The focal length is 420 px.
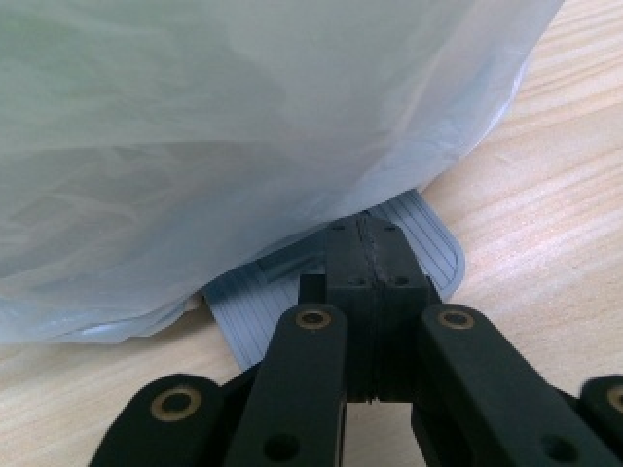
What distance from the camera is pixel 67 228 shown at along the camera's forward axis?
72mm

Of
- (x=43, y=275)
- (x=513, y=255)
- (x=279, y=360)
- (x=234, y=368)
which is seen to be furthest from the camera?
(x=513, y=255)

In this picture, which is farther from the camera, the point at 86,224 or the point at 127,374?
the point at 127,374

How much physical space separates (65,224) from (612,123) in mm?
192

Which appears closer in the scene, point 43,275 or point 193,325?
point 43,275

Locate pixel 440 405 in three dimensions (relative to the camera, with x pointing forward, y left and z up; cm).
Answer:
(6.6, -2.1, -2.7)

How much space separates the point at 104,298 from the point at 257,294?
0.117 ft

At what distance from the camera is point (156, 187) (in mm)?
72

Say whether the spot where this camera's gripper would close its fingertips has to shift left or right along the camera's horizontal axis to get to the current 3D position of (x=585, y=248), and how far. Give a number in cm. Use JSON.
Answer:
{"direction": "right", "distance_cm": 7.4}

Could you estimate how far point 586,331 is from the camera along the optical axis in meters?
0.115

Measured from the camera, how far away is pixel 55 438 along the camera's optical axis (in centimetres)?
11.4

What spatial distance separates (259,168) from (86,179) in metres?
0.028

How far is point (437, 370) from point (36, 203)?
0.066m

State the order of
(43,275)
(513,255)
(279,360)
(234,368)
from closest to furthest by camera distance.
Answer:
1. (279,360)
2. (43,275)
3. (234,368)
4. (513,255)

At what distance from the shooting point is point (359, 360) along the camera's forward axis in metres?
0.079

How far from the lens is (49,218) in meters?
0.068

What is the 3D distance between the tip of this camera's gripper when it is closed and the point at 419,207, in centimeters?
3.0

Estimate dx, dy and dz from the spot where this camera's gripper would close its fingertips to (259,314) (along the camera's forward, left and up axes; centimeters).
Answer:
(-0.8, 2.7, -1.3)

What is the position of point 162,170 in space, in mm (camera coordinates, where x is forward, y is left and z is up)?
(68, 24, 10)

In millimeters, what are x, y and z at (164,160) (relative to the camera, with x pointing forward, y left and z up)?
(66, 23, 11)

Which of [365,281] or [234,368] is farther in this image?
[234,368]

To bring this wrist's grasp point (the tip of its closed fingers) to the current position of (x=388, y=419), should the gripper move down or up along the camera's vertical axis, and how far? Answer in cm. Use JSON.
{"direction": "down", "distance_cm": 4.1}

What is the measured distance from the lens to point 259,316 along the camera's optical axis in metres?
0.103

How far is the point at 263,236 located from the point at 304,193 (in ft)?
0.052

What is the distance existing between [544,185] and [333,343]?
0.122 meters

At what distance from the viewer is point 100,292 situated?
0.303 ft

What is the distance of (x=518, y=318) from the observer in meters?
0.120
